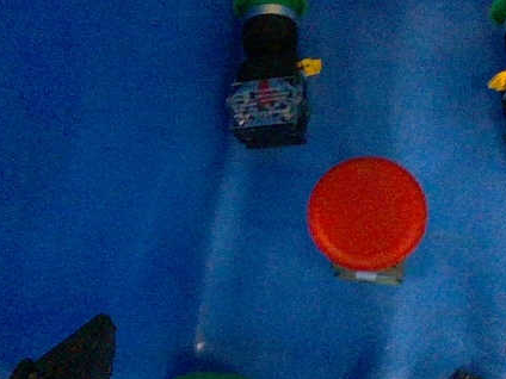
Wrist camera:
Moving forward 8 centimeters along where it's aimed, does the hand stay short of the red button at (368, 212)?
No
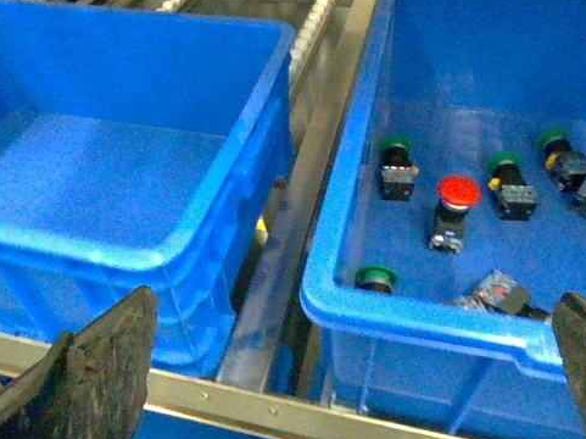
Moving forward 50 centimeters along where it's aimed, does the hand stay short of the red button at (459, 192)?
No
